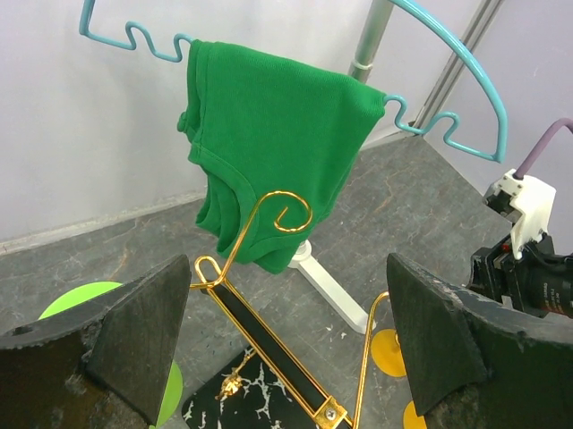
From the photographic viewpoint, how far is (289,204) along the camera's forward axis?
38.0cm

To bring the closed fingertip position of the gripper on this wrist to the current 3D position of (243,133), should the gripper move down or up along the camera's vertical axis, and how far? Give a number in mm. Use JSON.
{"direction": "up", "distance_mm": 97}

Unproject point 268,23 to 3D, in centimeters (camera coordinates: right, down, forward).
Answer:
(-3.3, -26.5, 48.3)

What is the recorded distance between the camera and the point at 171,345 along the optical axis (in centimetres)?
12.4

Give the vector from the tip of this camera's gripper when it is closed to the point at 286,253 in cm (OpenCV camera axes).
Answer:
(-0.4, 3.3, 31.1)

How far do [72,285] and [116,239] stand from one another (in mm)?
100

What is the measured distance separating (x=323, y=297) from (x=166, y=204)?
33.6 cm

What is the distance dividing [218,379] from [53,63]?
0.445 metres

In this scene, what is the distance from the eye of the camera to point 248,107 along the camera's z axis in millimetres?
317

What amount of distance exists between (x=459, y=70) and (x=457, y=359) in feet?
2.930

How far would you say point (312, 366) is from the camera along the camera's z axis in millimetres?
525

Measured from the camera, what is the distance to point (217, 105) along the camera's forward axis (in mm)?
319

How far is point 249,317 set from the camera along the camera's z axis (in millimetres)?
272

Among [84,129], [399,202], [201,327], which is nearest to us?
[84,129]

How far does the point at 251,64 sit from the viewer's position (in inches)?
11.50

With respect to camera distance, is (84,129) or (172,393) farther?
(84,129)

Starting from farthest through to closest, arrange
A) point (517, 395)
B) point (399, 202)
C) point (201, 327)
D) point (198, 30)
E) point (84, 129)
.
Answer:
1. point (399, 202)
2. point (201, 327)
3. point (84, 129)
4. point (198, 30)
5. point (517, 395)

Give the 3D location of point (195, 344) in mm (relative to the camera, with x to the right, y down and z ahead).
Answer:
(-143, 194, 517)

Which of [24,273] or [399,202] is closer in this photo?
[24,273]

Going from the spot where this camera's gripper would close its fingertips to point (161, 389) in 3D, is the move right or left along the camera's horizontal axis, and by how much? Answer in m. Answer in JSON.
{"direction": "left", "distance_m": 0.041}

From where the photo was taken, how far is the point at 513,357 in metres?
0.064

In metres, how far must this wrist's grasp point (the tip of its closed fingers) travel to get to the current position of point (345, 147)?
0.200

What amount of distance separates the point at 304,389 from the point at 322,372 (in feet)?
0.987

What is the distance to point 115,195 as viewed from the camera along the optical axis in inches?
23.12

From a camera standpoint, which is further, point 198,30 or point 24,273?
point 24,273

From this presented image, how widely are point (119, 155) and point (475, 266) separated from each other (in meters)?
0.508

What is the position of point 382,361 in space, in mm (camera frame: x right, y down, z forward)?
(142, 232, 546)
